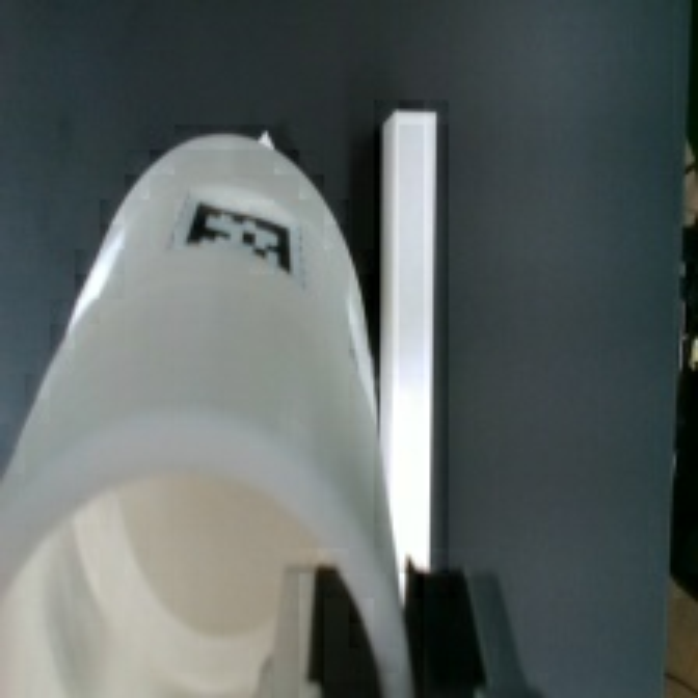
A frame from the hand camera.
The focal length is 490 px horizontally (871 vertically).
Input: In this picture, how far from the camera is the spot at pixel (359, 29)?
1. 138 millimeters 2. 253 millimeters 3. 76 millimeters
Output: 2
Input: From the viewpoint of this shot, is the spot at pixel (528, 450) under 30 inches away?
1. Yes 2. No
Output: 1
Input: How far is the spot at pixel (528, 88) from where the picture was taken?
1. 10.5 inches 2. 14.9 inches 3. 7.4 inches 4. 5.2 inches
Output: 1
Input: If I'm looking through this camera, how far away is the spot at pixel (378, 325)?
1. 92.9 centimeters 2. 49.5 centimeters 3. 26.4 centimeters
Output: 3
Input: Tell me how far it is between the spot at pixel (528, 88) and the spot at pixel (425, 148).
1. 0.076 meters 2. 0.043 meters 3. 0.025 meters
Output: 1
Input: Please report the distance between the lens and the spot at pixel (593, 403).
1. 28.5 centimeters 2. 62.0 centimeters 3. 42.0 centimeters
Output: 1
